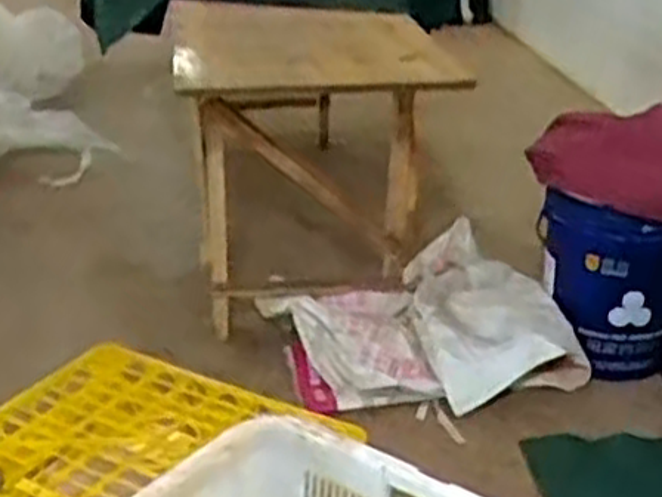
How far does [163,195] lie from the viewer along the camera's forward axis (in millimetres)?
2256

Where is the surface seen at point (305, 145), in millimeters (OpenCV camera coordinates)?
(-63, -254, 2470)

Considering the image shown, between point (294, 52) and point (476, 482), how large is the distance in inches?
28.25

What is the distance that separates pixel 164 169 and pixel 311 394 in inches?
32.44

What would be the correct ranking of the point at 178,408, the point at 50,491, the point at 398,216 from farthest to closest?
the point at 398,216 > the point at 178,408 > the point at 50,491

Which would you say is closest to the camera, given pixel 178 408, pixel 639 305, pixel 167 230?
pixel 178 408

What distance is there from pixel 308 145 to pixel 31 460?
1305 millimetres

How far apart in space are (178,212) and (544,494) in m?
1.131

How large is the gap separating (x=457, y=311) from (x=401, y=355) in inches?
4.99

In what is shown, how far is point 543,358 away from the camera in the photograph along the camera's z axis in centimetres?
154.9

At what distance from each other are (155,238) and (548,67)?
1.050 m

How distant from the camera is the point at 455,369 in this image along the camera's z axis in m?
1.618

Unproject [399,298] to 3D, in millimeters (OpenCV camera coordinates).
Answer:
(121, 87, 1728)

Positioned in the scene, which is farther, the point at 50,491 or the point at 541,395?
the point at 541,395

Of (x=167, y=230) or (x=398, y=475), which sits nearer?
(x=398, y=475)

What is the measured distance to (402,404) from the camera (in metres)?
1.601

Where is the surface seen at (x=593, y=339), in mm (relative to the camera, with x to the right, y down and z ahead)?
(434, 150, 1599)

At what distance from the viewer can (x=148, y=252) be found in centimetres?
223.1

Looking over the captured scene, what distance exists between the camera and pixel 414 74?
136.8 cm

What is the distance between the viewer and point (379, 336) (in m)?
1.637

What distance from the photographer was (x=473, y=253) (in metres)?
1.683

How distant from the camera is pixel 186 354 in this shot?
1869mm

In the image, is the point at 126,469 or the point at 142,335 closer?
the point at 126,469
